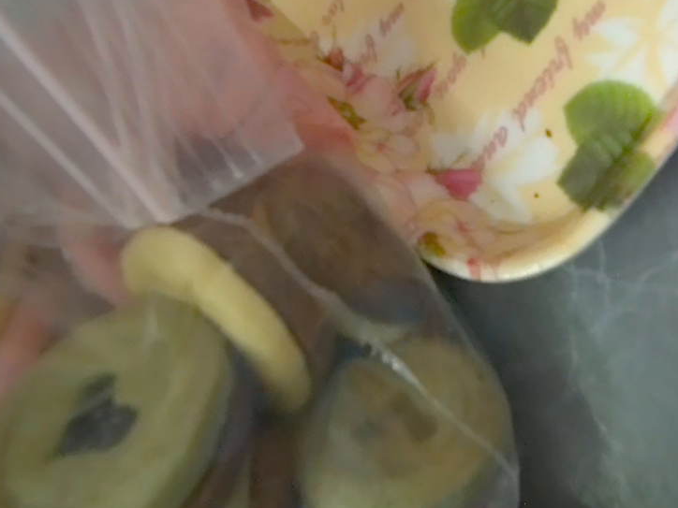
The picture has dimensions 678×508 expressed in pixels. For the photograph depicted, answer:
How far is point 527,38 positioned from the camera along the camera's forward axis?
109 millimetres

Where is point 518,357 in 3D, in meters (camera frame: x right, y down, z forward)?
(0.031, 0.016, 0.105)

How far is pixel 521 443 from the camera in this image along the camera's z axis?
10.2 centimetres

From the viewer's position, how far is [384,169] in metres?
0.12

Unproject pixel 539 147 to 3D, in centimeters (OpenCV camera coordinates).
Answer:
(3.5, -1.7, 10.4)

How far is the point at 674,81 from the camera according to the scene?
0.293 feet

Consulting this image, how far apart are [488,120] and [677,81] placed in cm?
3.5

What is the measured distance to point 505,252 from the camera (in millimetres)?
95

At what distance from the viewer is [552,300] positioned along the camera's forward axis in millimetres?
102

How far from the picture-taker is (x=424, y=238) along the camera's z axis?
10.0cm

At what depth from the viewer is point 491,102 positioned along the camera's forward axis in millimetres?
112

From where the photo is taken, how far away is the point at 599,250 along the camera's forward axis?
0.10m

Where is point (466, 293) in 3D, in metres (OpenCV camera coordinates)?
(0.023, 0.006, 0.113)
